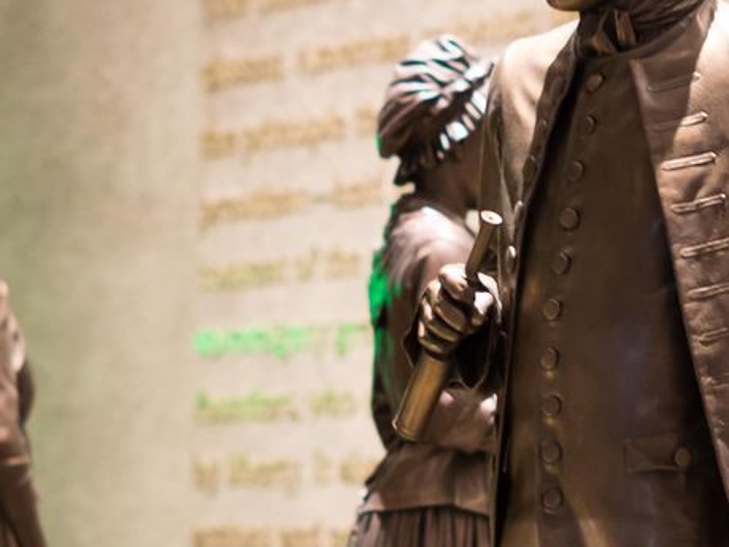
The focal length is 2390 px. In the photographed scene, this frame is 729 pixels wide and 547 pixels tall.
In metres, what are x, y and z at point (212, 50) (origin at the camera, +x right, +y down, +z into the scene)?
(-0.56, -0.82, 8.80)

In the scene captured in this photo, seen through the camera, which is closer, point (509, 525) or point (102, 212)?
point (509, 525)

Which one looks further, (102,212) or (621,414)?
(102,212)

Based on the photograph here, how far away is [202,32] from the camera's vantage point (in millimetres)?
8830

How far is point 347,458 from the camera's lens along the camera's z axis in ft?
27.1

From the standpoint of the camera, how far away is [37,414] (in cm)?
942

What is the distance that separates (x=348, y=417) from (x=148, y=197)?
133 centimetres

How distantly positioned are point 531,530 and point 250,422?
17.4ft

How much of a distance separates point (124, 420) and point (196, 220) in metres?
0.83

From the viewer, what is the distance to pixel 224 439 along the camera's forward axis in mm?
8680

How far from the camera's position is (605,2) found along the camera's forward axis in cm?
337

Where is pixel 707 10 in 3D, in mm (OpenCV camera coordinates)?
(488, -374, 3372)

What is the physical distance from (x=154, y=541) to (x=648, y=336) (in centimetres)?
588

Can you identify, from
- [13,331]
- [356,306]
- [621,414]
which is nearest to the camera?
[621,414]

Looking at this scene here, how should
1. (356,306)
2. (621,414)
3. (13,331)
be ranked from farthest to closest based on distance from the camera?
1. (356,306)
2. (13,331)
3. (621,414)

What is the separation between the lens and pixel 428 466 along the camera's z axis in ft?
17.2

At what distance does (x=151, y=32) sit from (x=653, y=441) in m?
6.04

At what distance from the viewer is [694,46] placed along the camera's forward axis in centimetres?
331

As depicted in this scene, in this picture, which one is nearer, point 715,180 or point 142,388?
point 715,180

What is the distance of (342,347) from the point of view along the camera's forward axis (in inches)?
325

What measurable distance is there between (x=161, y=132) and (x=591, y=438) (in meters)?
5.91

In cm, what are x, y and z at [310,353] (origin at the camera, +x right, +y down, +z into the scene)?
(-19, 28, 837)

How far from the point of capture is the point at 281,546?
8.43m
